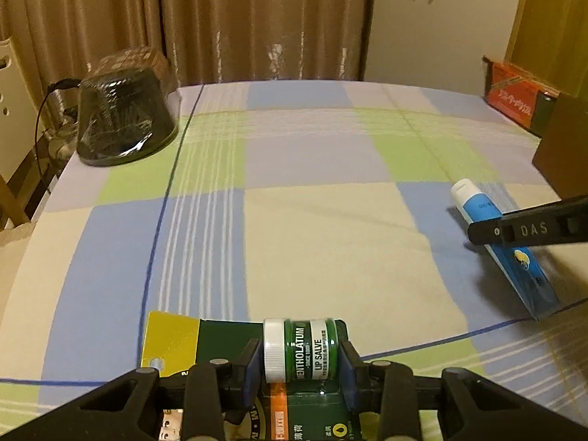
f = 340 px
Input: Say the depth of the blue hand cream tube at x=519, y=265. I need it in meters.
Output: about 0.220 meters
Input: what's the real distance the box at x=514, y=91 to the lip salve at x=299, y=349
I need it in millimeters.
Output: about 564 millimeters
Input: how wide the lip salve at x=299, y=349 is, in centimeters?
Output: about 3.0 centimeters
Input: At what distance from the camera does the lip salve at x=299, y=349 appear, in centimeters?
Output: about 13.6 centimeters
